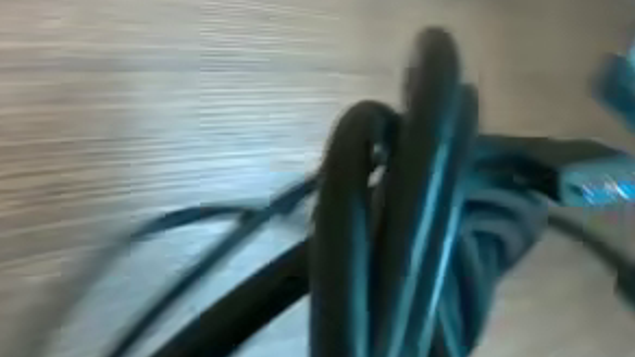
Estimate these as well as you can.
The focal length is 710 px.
Question: Which lies at the greater depth: the spot at (x=35, y=297) or the spot at (x=349, y=59)?
Answer: the spot at (x=349, y=59)

Question: Let me know the depth of the spot at (x=131, y=201). Round it.
Answer: 30 cm

Question: Report the depth value at the spot at (x=422, y=142). Round it.
Answer: 10 cm

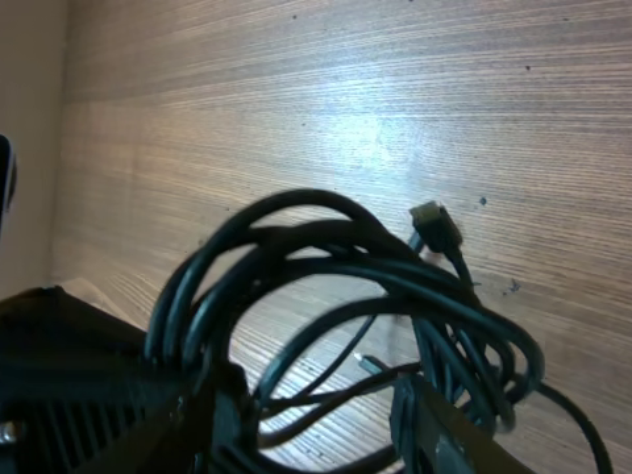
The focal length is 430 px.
Question: Which lies at the greater depth: the spot at (x=328, y=286) or the spot at (x=342, y=265)?
Answer: the spot at (x=328, y=286)

Question: Let me know the depth of the spot at (x=78, y=78). Round it.
Answer: 68 cm

Question: Report the depth value at the spot at (x=445, y=54). Round it.
Answer: 31 cm

